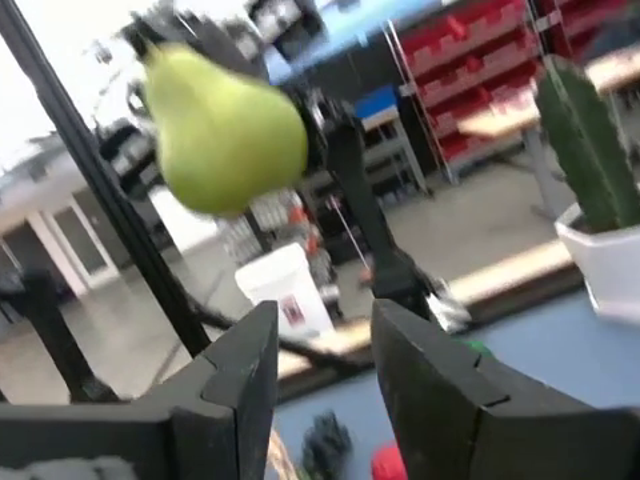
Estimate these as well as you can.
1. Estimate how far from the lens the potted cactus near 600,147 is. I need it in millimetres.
About 551 mm from the camera.
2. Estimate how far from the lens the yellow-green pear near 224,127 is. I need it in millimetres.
About 201 mm from the camera.
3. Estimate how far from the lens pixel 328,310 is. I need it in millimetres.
About 2926 mm from the camera.
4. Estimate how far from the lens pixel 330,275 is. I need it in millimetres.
About 3367 mm from the camera.
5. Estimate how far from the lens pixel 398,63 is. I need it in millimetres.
About 4466 mm from the camera.
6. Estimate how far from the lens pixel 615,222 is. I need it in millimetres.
About 577 mm from the camera.
